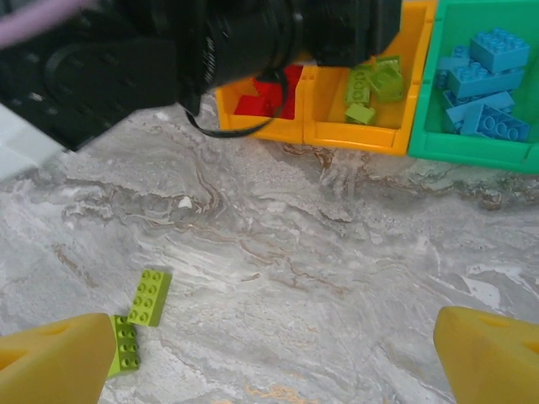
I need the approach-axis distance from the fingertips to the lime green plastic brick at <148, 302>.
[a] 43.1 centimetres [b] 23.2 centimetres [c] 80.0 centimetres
b
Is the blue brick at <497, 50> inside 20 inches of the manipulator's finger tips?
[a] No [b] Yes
b
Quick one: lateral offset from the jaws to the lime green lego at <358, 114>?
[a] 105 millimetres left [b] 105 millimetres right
b
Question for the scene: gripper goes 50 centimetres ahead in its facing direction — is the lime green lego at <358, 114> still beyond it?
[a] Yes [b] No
b
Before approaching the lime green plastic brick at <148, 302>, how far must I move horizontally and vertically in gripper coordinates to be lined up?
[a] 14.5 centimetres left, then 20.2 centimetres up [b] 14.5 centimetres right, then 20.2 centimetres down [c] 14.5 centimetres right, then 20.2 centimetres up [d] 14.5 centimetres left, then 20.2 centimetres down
d
